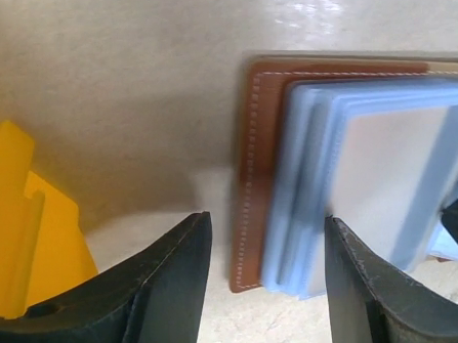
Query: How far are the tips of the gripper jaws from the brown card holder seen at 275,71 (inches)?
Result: About 2.0in.
